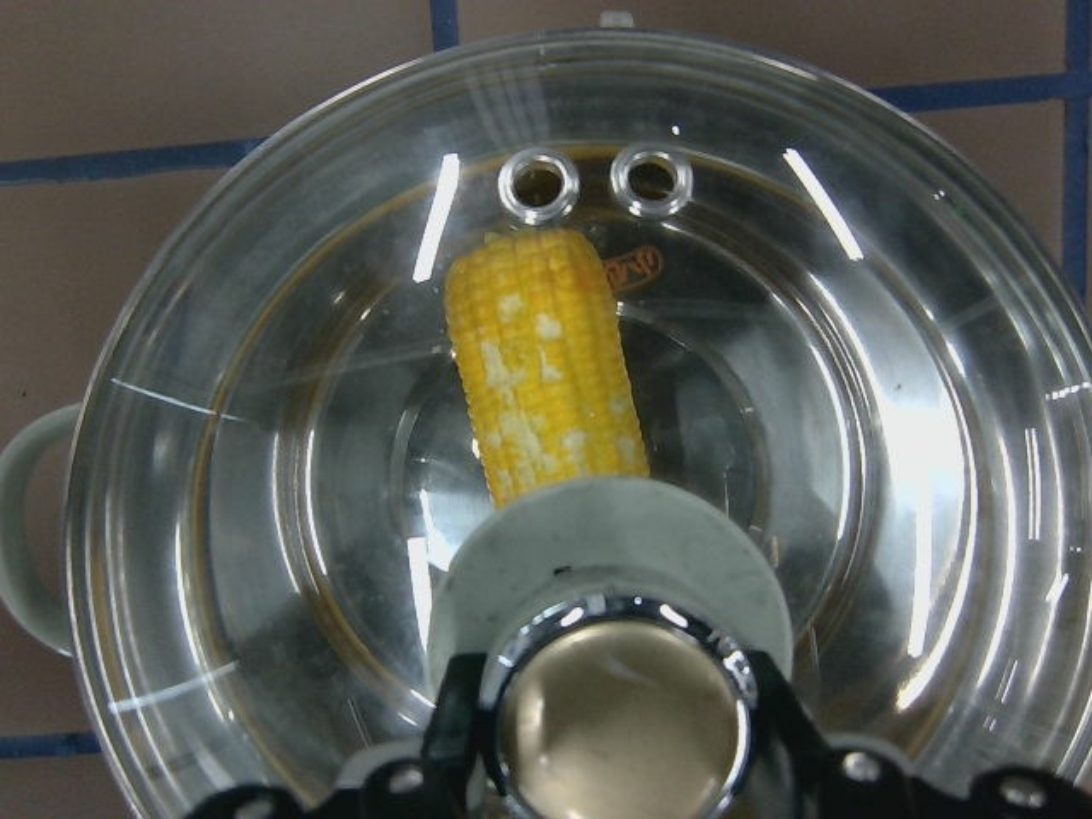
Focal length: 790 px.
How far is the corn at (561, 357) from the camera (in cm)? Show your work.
True span ≈ 4.8 cm
Endpoints: (460, 379), (621, 345)
Span in pixels = √((621 − 460)² + (379 − 345)²) = 165 px
Depth = focal length × true span / span in pixels = 790 × 4.8 / 165 = 23.0 cm
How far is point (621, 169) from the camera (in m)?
0.202
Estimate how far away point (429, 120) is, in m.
0.189
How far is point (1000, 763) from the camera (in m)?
0.195
